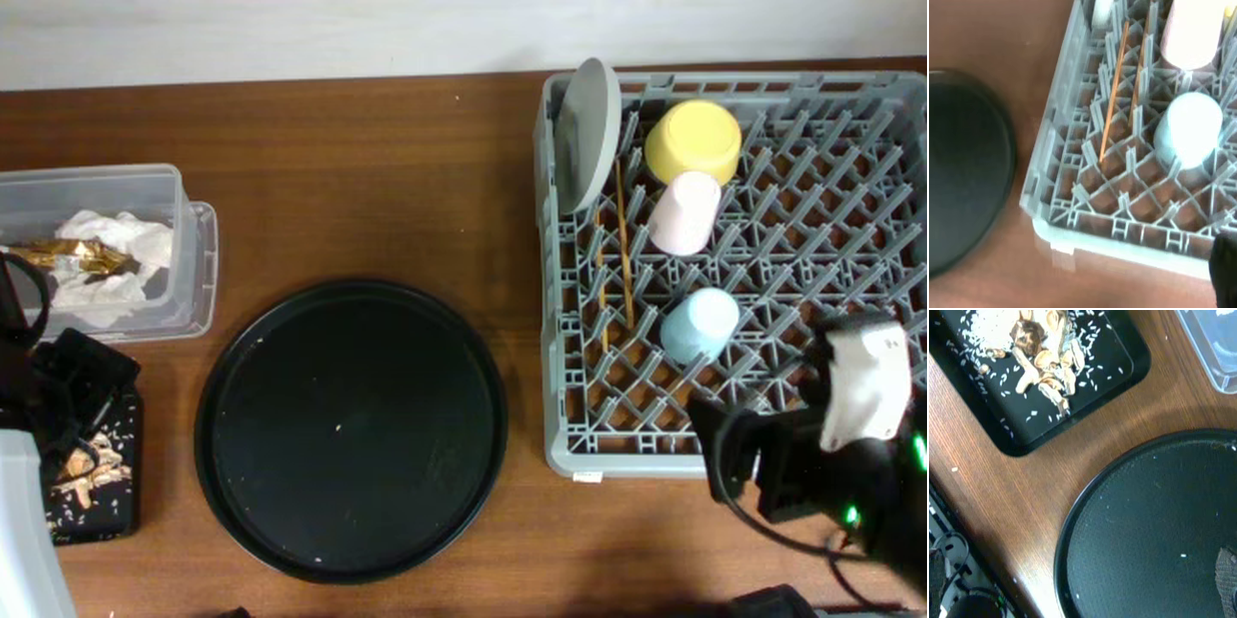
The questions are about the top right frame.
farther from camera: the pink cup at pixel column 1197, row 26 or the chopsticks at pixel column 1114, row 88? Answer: chopsticks
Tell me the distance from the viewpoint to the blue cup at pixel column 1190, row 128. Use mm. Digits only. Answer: 335
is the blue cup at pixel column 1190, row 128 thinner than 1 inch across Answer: nope
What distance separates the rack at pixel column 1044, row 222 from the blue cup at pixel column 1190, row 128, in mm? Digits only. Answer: 214
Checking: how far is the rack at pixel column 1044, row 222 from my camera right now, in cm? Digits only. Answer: 40.6
